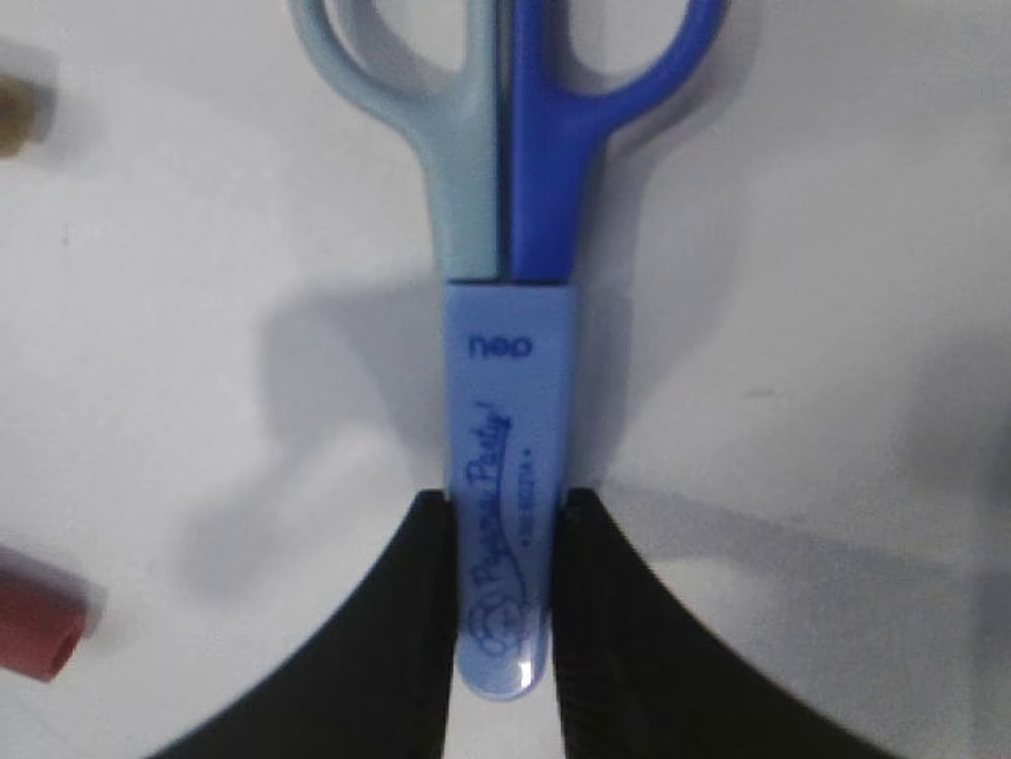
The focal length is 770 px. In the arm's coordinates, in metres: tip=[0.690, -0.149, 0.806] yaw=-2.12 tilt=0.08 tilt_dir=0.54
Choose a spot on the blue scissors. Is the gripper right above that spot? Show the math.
Blue scissors: pixel (511, 301)
Where the gripper would land: (501, 513)
Error right in the picture ≈ 0.002 m
Error up in the picture ≈ 0.037 m
Picture right, in the arm's axes = (cos(yaw), sin(yaw)) = (cos(-2.12), sin(-2.12)) = (-0.522, -0.853)
Picture up, in the arm's axes = (-sin(yaw), cos(yaw)) = (0.853, -0.522)
Move = error right × picture right + error up × picture up = 0.002 × (-0.522, -0.853) + 0.037 × (0.853, -0.522) = (0.031, -0.021) m
Goal = tip + move = (0.690, -0.149) + (0.031, -0.021) = (0.721, -0.170) m
Length of the move = √(0.031² + (-0.021)²) = 0.037 m
Lined up (within 0.02 m)? 0.037 ≥ 0.02, so no
